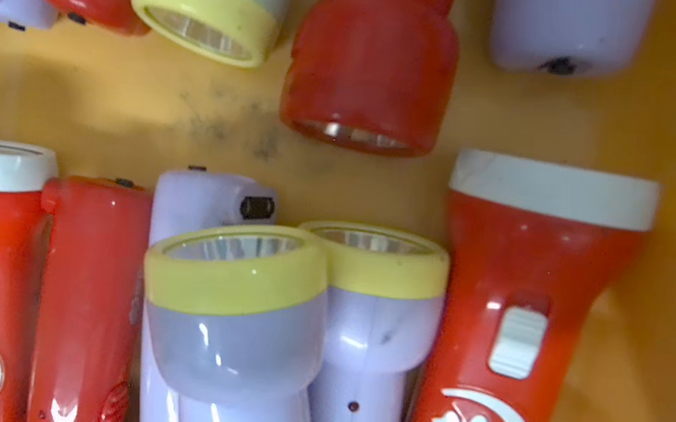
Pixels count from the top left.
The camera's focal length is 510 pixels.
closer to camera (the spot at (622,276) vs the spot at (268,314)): the spot at (268,314)
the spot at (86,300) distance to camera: 6.5 in
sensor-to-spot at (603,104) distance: 7.3 in
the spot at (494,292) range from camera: 6.3 in
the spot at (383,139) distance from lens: 6.1 in
